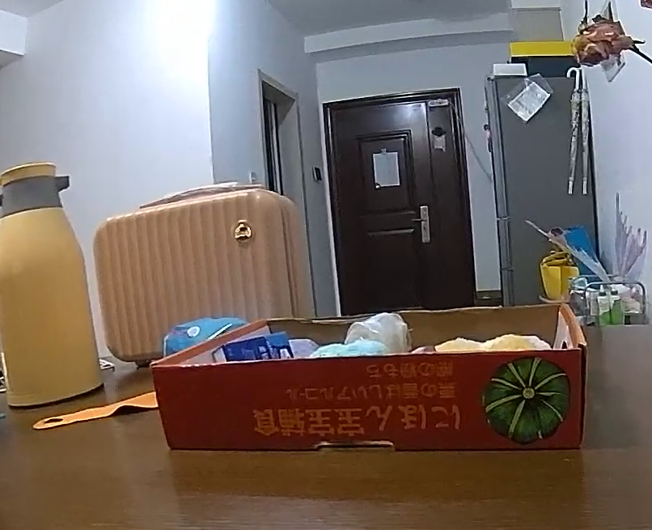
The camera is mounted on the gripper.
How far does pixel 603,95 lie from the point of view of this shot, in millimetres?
roughly 2615 millimetres
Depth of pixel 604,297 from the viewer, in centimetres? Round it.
roughly 209 centimetres
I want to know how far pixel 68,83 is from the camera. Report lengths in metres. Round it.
roughly 3.34 metres
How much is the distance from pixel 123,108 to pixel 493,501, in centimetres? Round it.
roughly 336 centimetres
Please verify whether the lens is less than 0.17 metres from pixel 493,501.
no
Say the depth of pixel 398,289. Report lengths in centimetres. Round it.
roughly 506 centimetres
